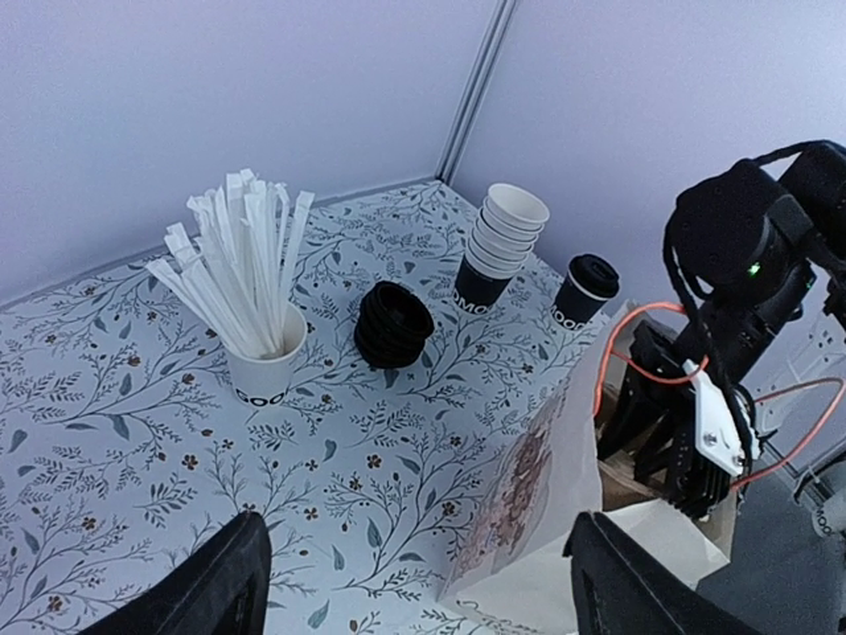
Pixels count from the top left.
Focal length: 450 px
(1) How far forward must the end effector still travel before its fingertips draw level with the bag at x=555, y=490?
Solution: 0.119 m
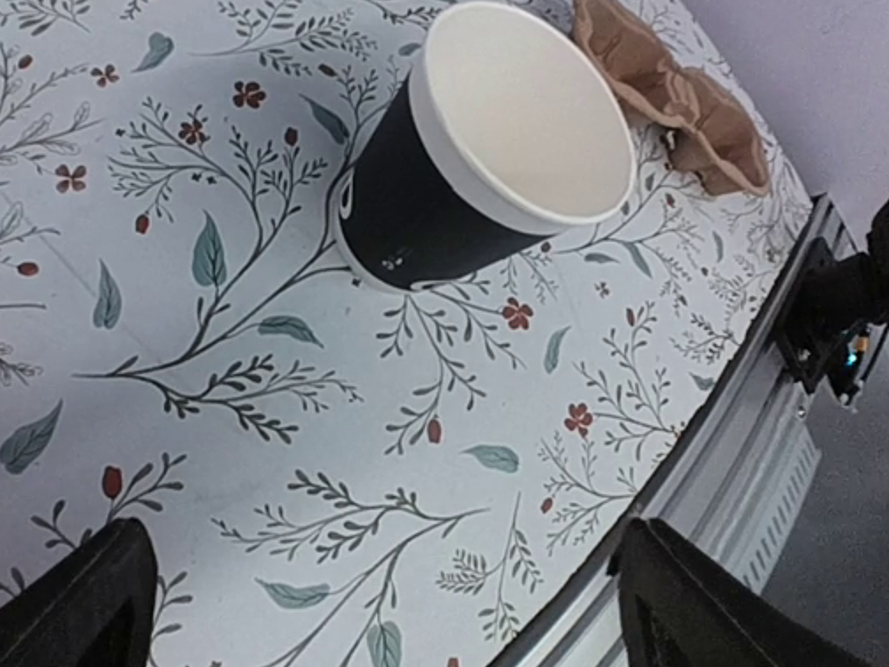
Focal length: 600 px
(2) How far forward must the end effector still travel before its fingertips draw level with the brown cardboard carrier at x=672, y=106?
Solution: 0.328 m
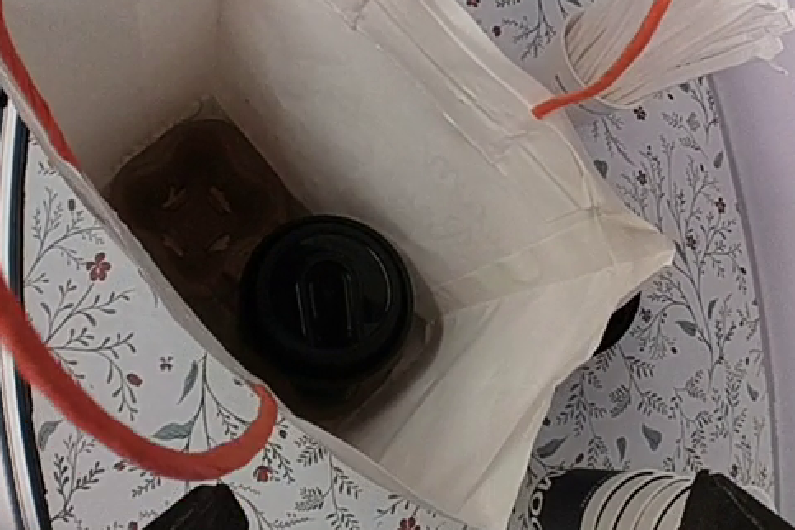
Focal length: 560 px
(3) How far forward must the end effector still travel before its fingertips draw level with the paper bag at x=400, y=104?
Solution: 0.151 m
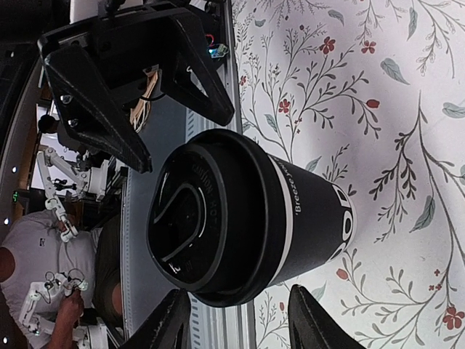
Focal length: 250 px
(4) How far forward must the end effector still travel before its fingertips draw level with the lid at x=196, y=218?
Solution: 0.025 m
